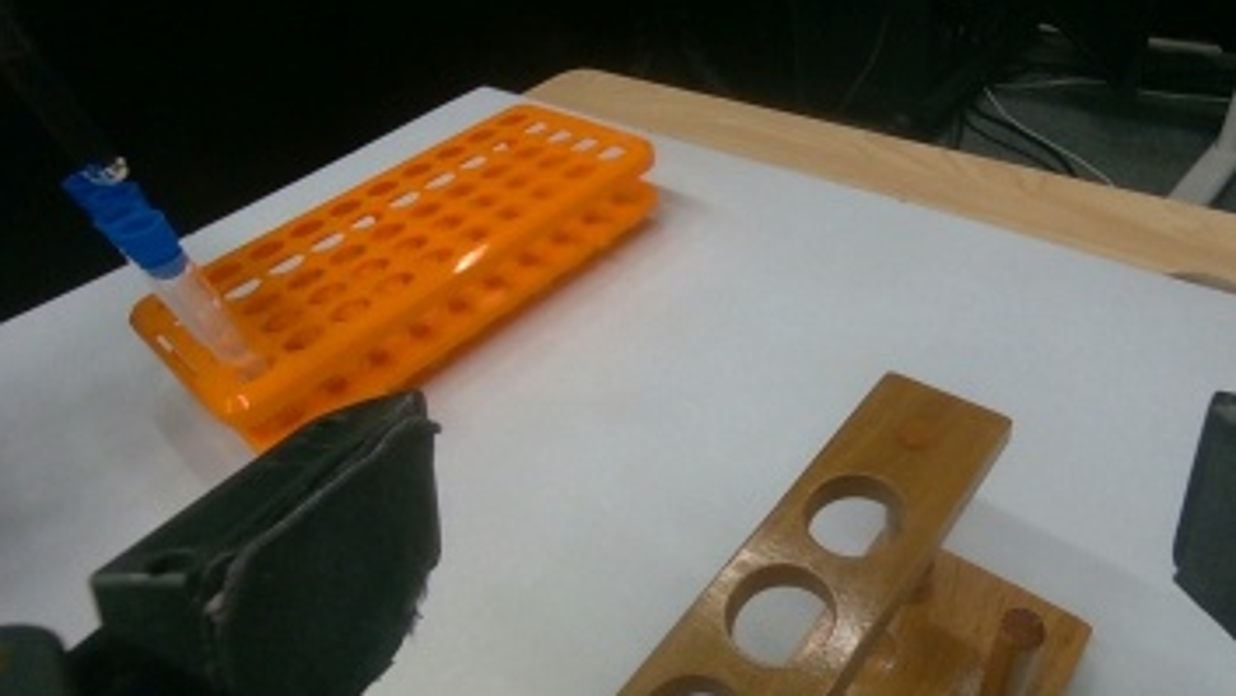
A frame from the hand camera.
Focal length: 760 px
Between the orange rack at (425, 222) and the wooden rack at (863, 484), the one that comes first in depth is the wooden rack.
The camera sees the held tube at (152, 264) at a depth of 26 centimetres.
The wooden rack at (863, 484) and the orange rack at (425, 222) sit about 29 centimetres from each other.
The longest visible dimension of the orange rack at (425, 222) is 24 centimetres.
